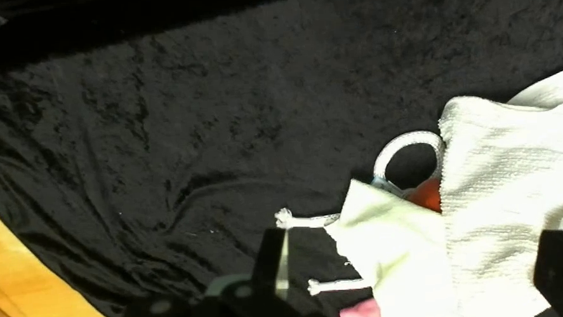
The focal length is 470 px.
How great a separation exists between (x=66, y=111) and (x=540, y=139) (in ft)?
1.666

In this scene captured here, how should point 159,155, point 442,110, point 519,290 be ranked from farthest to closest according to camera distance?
point 159,155 > point 442,110 > point 519,290

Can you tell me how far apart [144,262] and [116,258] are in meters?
0.036

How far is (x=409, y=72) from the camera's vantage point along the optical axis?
0.486m

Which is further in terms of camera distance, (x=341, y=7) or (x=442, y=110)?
(x=442, y=110)

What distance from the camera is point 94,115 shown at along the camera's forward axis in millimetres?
534

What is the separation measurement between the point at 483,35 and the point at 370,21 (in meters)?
0.116

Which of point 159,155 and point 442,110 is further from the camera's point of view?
point 159,155

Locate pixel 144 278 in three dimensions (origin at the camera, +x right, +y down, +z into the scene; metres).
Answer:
(-0.189, 0.168, 0.661)

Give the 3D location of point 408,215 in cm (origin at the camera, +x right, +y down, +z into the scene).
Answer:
(13.6, 6.0, 48.5)

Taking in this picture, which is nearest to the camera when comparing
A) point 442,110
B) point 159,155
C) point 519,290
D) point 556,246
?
point 556,246

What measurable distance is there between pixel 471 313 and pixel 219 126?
1.113 feet

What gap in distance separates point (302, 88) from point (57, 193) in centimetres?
32.8

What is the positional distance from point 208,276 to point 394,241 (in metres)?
0.277

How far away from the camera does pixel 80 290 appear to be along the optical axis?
68.3 centimetres

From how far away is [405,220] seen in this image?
48.4cm

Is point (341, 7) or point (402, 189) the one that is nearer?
point (341, 7)

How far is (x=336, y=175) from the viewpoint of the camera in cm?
56.0

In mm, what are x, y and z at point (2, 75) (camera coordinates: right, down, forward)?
(-284, -84, 514)

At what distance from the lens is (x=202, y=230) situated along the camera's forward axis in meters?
0.615

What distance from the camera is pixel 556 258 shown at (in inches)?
5.39

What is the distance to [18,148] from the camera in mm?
561

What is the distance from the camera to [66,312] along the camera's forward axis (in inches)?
27.79
